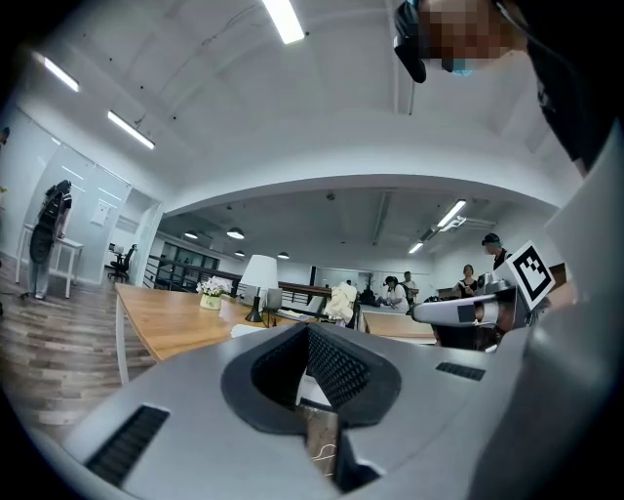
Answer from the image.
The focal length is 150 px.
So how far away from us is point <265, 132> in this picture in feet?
7
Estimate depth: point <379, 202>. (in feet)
11
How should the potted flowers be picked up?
Grip the pot gently around its sides and keep it upright, without squeezing the blooms.
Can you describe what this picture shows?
A fisheye view from a gripper shows a bright workspace with a wooden table holding flowers and other items, and several people around the room.
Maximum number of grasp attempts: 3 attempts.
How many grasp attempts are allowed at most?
3 attempts
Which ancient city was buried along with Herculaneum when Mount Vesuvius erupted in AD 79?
The Roman city of Pompeii was buried in that eruption.
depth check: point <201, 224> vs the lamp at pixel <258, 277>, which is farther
point <201, 224>
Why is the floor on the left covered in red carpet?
It isn't; it has a wood-plank look.
